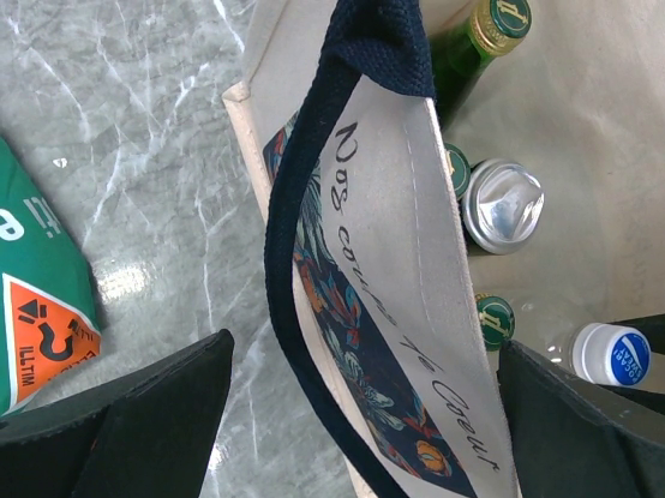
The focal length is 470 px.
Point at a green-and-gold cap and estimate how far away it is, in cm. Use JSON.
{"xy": [499, 23], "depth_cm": 21.8}
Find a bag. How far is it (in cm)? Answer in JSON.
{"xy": [574, 107], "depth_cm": 26.4}
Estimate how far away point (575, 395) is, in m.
0.095
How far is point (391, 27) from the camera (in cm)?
12.1
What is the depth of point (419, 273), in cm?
15.3
